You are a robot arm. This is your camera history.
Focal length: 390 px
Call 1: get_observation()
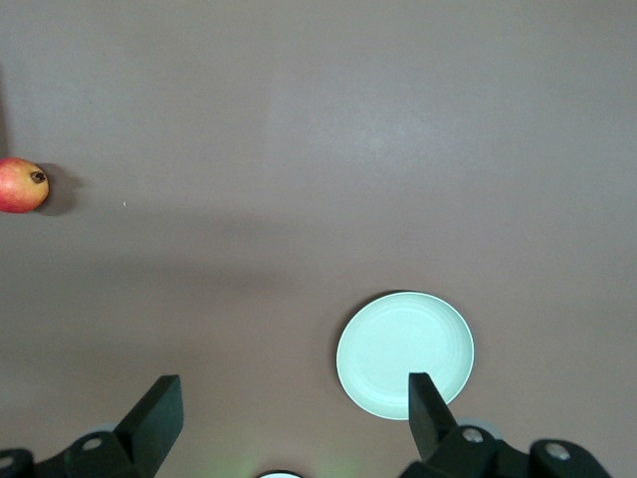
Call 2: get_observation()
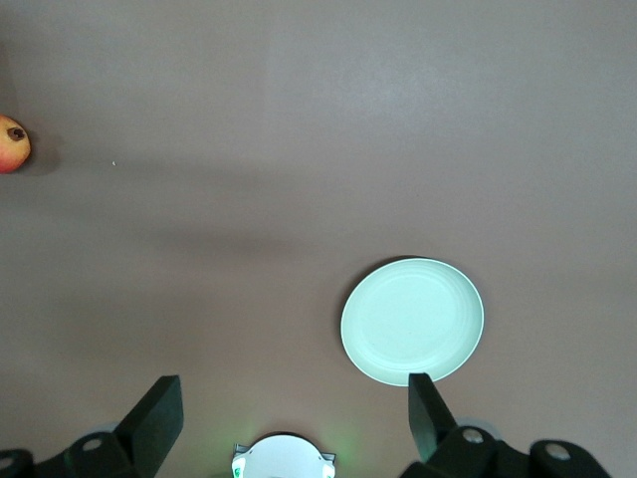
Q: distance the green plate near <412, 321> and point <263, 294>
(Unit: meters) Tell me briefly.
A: Straight line: 0.242 m.
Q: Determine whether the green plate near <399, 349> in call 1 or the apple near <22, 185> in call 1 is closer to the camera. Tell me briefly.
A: The apple.
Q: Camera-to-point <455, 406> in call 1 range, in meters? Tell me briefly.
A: Looks like 0.665 m.
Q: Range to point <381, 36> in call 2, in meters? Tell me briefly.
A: Depth: 0.501 m.
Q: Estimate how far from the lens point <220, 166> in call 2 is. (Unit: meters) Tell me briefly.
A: Close to 0.547 m.
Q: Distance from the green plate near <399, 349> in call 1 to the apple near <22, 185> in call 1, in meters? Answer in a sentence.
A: My estimate is 0.601 m.
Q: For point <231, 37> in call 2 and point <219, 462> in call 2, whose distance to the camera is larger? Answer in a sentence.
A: That would be point <219, 462> in call 2.
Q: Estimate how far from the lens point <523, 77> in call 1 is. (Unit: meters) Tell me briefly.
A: 0.568 m from the camera.
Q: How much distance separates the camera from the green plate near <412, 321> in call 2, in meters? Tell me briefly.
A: 0.617 m, roughly.
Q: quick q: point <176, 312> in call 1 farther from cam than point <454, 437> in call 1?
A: yep
